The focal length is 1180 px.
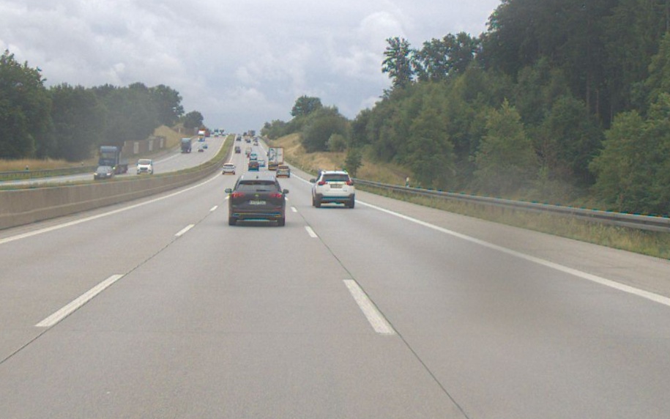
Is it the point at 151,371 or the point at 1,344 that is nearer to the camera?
the point at 151,371

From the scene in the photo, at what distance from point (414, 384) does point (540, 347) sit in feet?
7.96

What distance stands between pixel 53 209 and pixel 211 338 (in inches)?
1155

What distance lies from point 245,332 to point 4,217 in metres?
21.6

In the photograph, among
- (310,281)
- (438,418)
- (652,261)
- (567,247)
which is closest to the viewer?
(438,418)

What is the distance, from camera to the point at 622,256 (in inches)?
961

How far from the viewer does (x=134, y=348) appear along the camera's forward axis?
10628 mm

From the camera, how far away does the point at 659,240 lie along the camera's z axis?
26882 millimetres

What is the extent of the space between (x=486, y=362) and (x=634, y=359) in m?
1.38

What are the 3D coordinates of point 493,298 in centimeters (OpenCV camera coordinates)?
(206, 109, 1552)

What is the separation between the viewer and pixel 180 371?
9463mm

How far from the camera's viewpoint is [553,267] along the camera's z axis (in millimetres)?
20942

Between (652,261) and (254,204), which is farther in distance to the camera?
(254,204)

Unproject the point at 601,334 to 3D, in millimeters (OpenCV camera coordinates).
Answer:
(2695, 1200, 12151)

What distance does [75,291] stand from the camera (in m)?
15.6

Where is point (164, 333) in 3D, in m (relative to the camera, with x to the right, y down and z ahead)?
(-1.68, 1.16, 11.59)

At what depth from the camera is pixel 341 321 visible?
1270 cm

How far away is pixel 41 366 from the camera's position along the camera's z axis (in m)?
9.42

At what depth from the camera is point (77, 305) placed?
13889mm

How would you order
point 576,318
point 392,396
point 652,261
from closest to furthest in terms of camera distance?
point 392,396
point 576,318
point 652,261

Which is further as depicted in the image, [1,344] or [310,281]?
[310,281]

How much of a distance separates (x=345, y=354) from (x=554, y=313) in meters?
4.28

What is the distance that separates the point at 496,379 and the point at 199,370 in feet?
7.71
